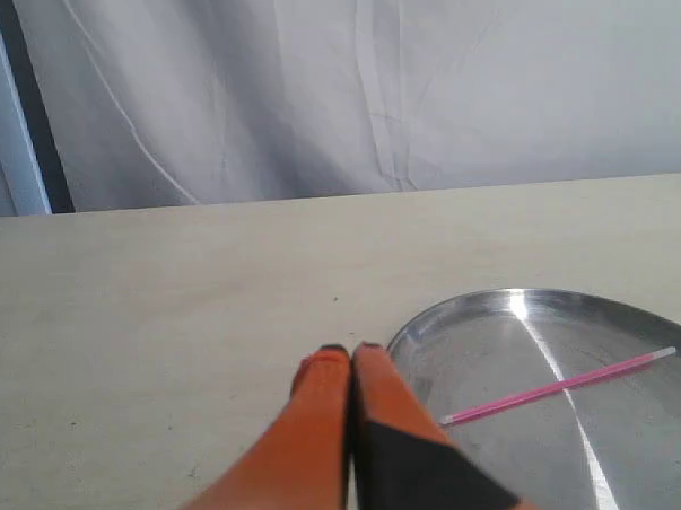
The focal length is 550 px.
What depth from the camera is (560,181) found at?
0.806m

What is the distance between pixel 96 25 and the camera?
2.169 feet

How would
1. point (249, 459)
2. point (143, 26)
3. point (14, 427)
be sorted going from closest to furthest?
point (249, 459)
point (14, 427)
point (143, 26)

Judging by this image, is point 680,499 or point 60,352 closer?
point 680,499

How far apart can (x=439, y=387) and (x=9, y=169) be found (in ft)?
2.151

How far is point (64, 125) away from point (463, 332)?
577 mm

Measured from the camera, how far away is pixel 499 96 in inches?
29.07

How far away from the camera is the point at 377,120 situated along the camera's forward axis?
2.419 feet

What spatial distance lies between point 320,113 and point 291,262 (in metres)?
0.255

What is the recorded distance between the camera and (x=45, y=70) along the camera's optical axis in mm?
686

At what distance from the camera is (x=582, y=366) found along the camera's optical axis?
420mm

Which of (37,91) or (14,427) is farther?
(37,91)

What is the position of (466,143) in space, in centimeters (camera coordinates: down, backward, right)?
(-15.4, -76.5, 17.5)

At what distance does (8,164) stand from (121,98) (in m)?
0.186

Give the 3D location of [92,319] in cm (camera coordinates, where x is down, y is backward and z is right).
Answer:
(5.5, -48.0, -21.1)

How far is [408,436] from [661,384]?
1.296ft

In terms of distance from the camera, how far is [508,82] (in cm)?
73.2

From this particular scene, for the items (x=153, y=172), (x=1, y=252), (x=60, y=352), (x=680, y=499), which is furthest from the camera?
(x=153, y=172)

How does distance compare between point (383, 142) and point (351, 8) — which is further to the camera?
point (383, 142)

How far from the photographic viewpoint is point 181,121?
2.370 ft

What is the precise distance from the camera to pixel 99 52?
2.220 feet

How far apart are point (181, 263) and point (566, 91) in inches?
21.59

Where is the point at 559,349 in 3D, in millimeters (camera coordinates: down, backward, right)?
(73, -436, 170)
